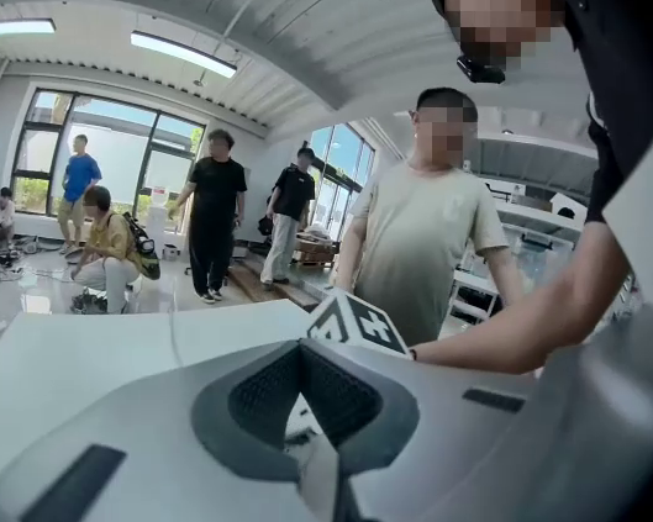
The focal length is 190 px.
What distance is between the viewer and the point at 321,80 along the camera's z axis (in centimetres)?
174.6

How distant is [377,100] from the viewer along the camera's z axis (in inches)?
69.29

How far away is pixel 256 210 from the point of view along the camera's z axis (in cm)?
360.2

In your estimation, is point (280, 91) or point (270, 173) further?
point (270, 173)

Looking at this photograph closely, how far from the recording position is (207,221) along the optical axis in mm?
1533

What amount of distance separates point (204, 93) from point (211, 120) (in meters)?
0.53

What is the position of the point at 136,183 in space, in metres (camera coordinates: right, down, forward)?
(-3.174, -1.301, 2.026)

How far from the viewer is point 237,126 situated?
2.76m

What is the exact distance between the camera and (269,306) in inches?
22.81

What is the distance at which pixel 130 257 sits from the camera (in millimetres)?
1059

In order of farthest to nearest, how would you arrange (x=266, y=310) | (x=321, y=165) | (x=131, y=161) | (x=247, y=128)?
(x=321, y=165) → (x=247, y=128) → (x=131, y=161) → (x=266, y=310)

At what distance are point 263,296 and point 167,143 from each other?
3212mm

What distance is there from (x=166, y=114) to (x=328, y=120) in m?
2.91

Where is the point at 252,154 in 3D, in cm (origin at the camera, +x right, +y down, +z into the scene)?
(-144.0, -214.2, 320.4)

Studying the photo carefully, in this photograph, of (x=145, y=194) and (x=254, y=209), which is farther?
(x=254, y=209)

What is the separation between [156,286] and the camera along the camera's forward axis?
5.285 ft

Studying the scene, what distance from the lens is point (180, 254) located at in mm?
2604

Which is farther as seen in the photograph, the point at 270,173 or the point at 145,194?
the point at 270,173

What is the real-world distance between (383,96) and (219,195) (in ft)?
7.01

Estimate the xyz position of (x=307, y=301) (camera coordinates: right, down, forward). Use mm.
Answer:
(-208, 474, 2134)

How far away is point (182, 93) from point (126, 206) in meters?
2.18

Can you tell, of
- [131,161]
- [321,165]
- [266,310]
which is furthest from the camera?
[321,165]

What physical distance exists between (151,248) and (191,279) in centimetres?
91.3
